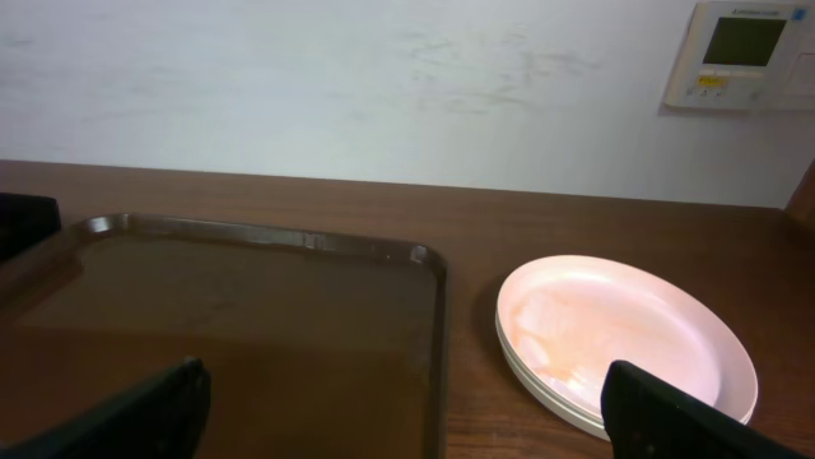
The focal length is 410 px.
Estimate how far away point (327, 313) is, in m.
0.362
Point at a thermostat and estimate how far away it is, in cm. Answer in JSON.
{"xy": [741, 52], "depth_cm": 50.0}
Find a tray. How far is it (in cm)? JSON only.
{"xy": [256, 333], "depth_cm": 33.7}
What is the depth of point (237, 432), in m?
0.260
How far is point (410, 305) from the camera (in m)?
0.377
